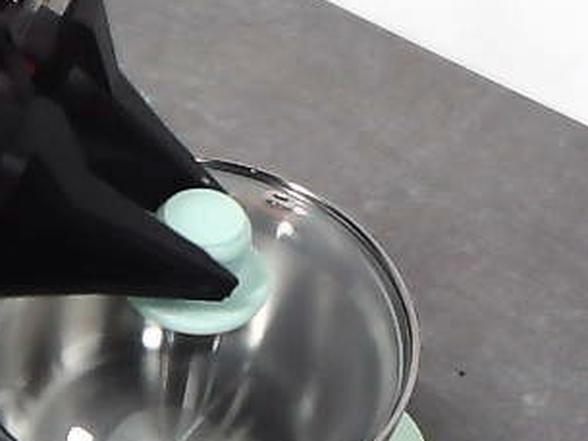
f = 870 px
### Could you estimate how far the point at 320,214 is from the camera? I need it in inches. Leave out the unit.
13.4

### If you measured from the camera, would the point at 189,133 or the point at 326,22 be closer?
point at 189,133

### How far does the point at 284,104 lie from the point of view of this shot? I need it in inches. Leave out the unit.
25.8

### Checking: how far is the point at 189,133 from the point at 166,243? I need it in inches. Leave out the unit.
15.0

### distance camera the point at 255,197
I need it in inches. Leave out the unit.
13.4

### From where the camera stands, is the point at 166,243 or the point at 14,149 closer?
point at 14,149

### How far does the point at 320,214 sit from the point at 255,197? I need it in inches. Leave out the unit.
1.0

